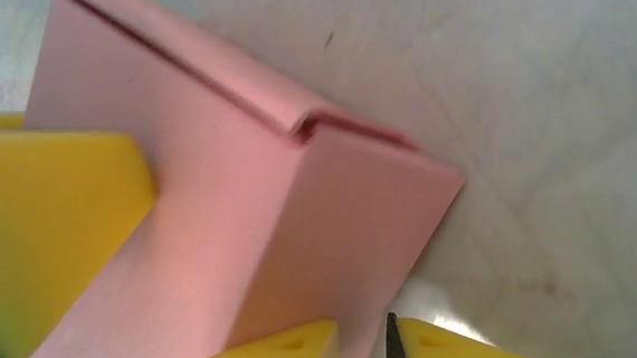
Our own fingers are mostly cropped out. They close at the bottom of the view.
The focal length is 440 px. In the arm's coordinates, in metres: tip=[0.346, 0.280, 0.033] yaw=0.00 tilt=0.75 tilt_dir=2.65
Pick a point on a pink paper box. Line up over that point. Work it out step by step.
Pink paper box: at (296, 213)
Spot straight below the gripper: (373, 331)
Error right in the picture: about 0.003 m
Error up in the picture: about 0.031 m
Picture right, in the arm's axes = (cos(yaw), sin(yaw)) = (cos(0.00), sin(0.00)) = (1.000, 0.000)
Picture up, in the arm's axes = (-sin(yaw), cos(yaw)) = (0.000, 1.000)
Move = error right * picture right + error up * picture up = 0.003 * (1.000, 0.000) + 0.031 * (0.000, 1.000) = (0.003, 0.031) m
New position = tip + move = (0.346, 0.280) + (0.003, 0.031) = (0.349, 0.311) m
Length of the move = sqrt(0.003^2 + 0.031^2) = 0.031 m
Lined up before moving (within 0.02 m)? 0.031 >= 0.02, so no
